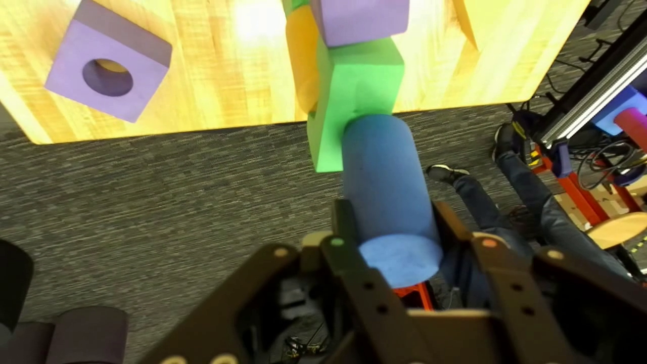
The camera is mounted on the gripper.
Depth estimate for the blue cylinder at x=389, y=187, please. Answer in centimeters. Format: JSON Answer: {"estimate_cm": 15.7}
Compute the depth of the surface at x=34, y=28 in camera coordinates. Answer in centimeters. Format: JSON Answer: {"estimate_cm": 31.8}
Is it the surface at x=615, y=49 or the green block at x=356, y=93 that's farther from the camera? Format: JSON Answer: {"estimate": "surface at x=615, y=49"}
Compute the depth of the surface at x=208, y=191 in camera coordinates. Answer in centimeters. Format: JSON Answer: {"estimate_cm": 227.0}
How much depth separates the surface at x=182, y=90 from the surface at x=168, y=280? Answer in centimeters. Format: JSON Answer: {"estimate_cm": 266.9}
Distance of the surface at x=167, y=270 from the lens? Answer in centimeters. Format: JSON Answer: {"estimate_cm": 292.6}
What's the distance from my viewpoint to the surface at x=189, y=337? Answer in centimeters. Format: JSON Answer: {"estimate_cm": 8.2}
